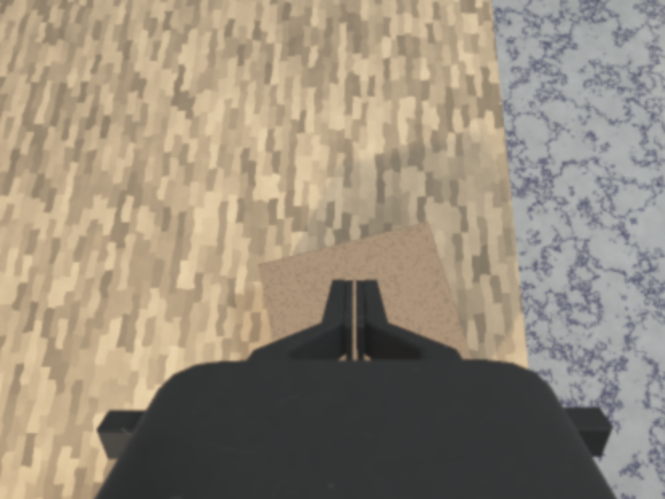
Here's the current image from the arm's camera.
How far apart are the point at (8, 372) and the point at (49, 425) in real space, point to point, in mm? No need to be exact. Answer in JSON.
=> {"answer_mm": 76}
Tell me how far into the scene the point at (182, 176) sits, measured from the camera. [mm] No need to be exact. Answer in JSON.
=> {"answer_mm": 497}
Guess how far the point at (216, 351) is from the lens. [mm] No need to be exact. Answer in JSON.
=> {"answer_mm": 440}
